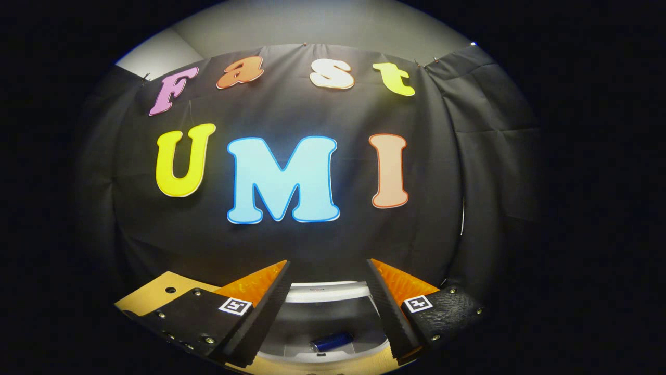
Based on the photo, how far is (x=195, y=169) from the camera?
0.420 metres

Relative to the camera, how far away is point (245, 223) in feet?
1.486

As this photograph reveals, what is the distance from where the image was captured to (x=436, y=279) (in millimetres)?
599

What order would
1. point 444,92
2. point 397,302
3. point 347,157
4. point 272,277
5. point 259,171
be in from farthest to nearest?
point 444,92
point 347,157
point 259,171
point 272,277
point 397,302

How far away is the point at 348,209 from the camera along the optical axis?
1.684 ft

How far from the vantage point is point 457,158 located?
1.910ft

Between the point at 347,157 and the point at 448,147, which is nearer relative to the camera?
the point at 347,157

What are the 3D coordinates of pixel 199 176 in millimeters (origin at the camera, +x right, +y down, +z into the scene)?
(-434, -57, 423)

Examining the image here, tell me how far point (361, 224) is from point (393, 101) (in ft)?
1.870

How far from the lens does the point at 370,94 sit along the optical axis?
535 mm

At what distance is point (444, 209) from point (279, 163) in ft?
2.223

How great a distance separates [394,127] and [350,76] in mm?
316

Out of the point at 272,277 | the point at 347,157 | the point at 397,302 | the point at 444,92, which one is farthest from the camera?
the point at 444,92

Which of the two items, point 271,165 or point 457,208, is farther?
point 457,208

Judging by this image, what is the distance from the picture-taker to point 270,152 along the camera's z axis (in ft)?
1.527

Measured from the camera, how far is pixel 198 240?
0.426 m

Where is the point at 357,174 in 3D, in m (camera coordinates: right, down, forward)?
(0.089, -0.064, 0.518)

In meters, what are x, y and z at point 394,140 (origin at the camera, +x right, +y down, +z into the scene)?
(0.239, -0.213, 0.544)

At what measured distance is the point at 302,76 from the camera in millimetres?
493

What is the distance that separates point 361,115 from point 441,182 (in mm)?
442

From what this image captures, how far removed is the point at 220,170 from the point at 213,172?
0.104ft

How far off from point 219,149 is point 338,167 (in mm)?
402
